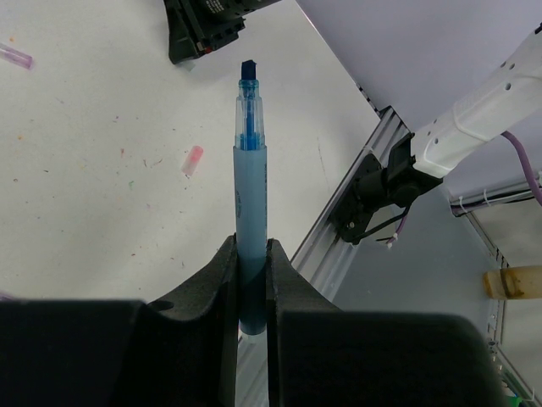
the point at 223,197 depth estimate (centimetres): 43.6
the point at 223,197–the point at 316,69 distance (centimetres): 36.2
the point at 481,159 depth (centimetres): 73.5
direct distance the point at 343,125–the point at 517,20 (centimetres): 33.3
